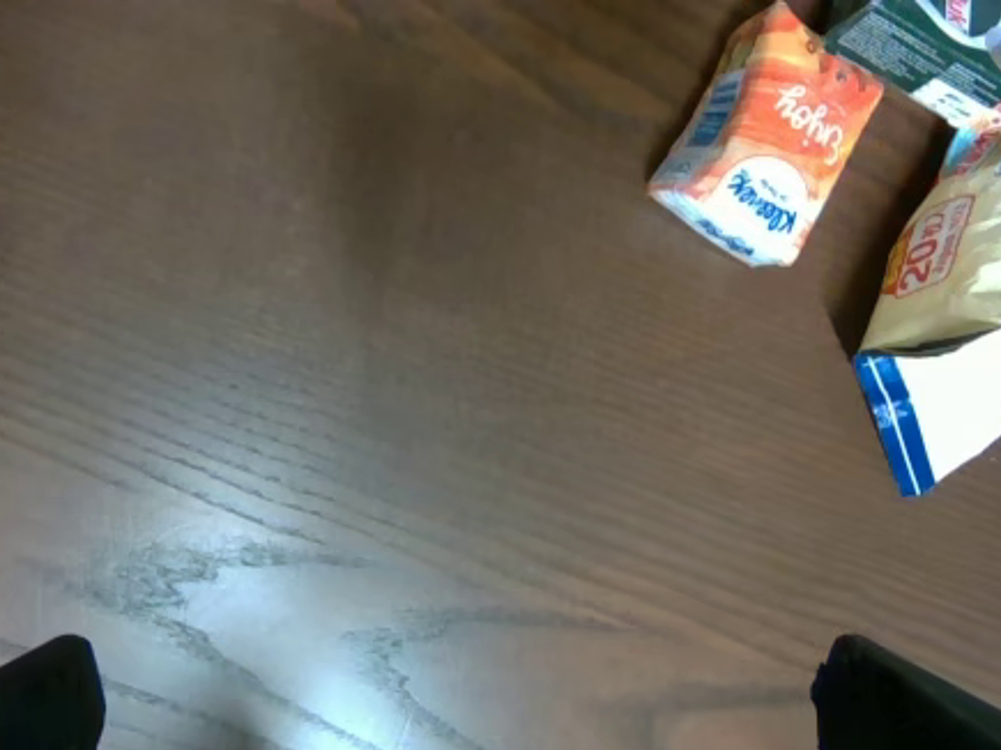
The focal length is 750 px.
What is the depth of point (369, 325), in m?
0.27
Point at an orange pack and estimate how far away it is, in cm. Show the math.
Location: (746, 175)
Edges: (705, 99), (838, 173)
Apparent size = sqrt((838 - 705)^2 + (173 - 99)^2) = 152 px
True size: about 5.2 cm
Distance from the camera = focal length * true size / apparent size = 750 * 5.2 / 152 = 25.7 cm
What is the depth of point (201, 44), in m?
0.25
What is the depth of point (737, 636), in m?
0.31
